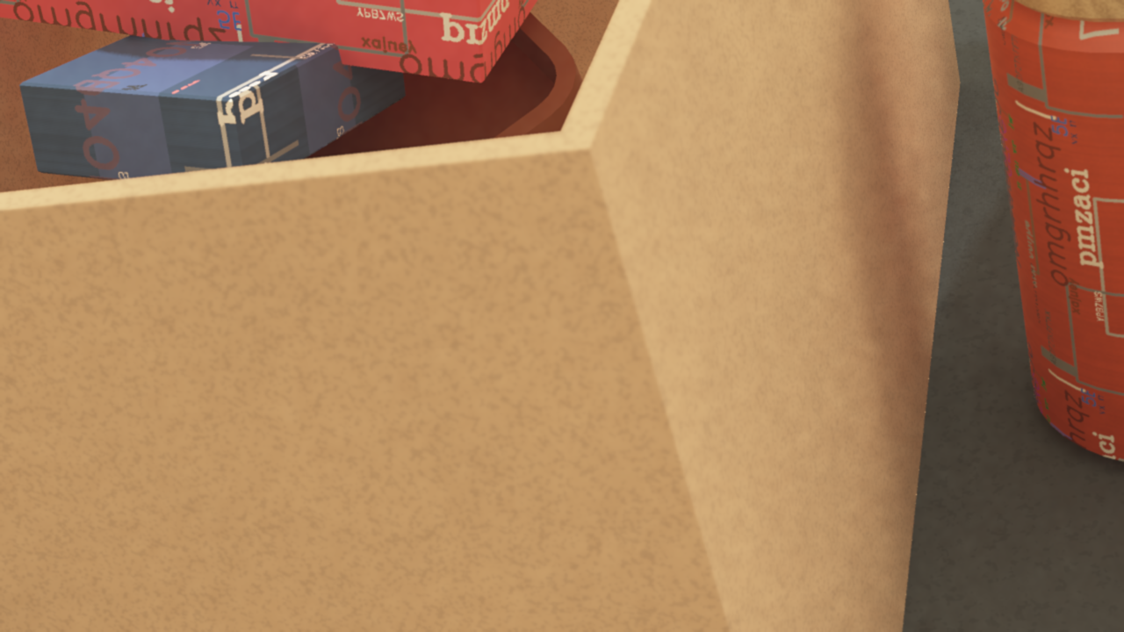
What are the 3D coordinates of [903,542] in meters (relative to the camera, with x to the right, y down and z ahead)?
(0.090, 0.060, 0.443)

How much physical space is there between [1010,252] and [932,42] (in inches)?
3.07

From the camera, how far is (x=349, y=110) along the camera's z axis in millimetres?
507

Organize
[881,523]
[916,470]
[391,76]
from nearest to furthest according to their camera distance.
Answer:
1. [881,523]
2. [916,470]
3. [391,76]

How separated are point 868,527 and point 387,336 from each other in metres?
0.183

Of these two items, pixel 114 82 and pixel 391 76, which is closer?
pixel 114 82

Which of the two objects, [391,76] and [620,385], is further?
[391,76]

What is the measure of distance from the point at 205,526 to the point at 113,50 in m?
0.261

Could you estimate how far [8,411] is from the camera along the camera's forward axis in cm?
28.0

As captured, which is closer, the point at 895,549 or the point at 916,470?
the point at 895,549

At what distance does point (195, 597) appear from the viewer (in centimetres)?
29.9

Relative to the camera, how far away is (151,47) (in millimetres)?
507

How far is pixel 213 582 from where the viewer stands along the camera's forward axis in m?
0.295

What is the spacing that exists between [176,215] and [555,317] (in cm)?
5.7

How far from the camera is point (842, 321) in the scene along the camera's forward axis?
1.254ft

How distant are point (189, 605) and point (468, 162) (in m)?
0.117

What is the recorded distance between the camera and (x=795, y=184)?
0.343 metres

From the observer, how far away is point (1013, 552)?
1.457 feet

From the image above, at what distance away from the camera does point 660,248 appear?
0.815 ft

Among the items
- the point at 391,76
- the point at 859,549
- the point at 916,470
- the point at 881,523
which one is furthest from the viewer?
the point at 391,76

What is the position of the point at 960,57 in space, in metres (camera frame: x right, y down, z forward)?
(0.157, -0.102, 0.662)

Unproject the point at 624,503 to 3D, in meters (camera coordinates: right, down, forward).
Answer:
(0.010, 0.029, 0.259)
